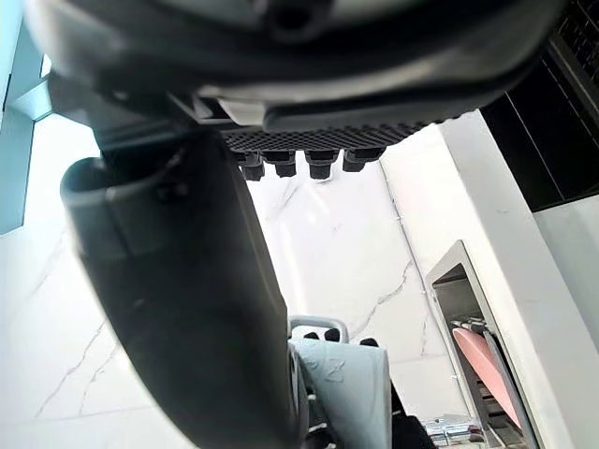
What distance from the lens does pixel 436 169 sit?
0.281 metres

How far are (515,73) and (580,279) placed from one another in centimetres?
27.2

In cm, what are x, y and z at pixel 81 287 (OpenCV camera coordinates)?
(-81.6, 21.8, 103.3)

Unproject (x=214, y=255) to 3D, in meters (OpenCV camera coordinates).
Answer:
(-0.017, 0.005, 0.054)

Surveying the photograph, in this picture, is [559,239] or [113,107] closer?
[113,107]

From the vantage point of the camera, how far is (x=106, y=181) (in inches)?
1.87

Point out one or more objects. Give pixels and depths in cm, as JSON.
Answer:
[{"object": "cup", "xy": [344, 397], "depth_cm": 16.5}]

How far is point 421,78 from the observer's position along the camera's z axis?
4.8 centimetres

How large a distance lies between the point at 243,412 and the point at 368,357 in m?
0.137

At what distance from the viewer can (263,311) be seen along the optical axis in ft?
0.210

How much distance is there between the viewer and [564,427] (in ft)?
0.624

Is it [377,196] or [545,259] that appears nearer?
[545,259]

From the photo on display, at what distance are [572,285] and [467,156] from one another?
0.138m

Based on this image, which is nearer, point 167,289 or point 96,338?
point 167,289

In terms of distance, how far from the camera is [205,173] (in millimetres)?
53

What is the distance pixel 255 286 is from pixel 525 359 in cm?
24.5

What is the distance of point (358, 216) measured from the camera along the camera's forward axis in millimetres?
851

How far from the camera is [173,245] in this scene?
0.164 feet
